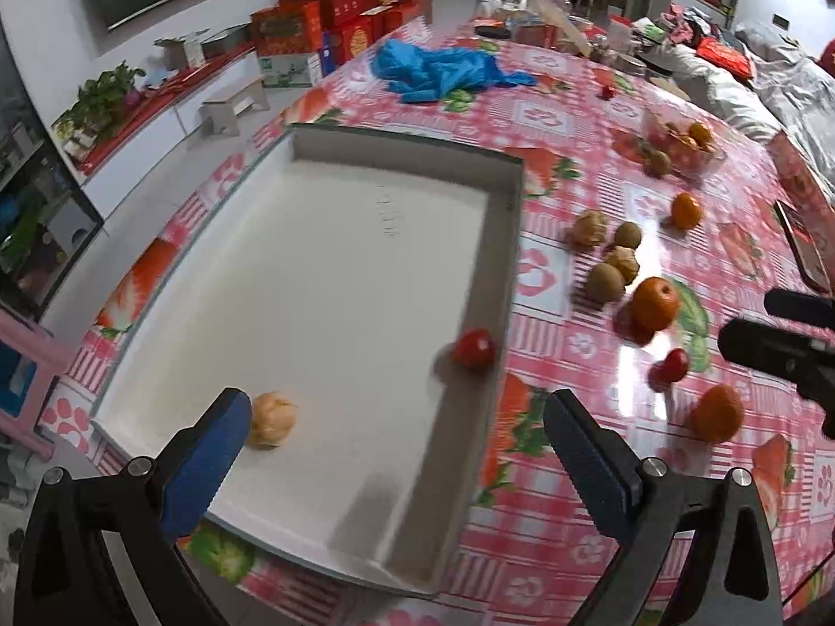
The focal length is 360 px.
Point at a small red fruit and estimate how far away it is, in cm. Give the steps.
Pixel: (475, 348)
Opposite edges: (462, 367), (490, 334)
Span in pixels = √((490 - 462)² + (367 - 334)²) = 43 px
True span ≈ 2.3 cm
Distance = focal length · true span / span in pixels = 360 · 2.3 / 43 = 19.3 cm
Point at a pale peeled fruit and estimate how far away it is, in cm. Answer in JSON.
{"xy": [274, 418], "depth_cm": 15.8}
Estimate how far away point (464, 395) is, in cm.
18.5
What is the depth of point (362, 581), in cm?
11.1
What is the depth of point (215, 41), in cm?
129.6
